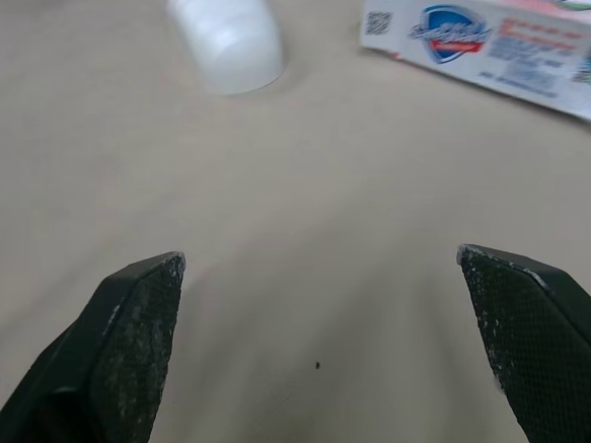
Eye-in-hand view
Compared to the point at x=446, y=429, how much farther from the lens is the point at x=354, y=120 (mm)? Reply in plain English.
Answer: From the camera, the point at x=354, y=120 is more distant than the point at x=446, y=429 by 83 mm.
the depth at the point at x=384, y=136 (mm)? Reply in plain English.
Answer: The point at x=384, y=136 lies at roughly 164 mm from the camera.
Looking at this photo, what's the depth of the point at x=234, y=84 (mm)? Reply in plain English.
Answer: The point at x=234, y=84 is at a depth of 181 mm.
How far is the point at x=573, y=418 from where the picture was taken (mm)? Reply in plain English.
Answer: The camera is separated from the point at x=573, y=418 by 62 mm.
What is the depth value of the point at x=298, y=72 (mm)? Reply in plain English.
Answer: From where the picture was taken, the point at x=298, y=72 is about 190 mm away.
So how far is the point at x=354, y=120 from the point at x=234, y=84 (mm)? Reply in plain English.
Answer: Measured point to point, the point at x=354, y=120 and the point at x=234, y=84 are 57 mm apart.
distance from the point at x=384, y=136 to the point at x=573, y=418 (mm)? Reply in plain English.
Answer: distance from the point at x=384, y=136 to the point at x=573, y=418 is roughly 121 mm
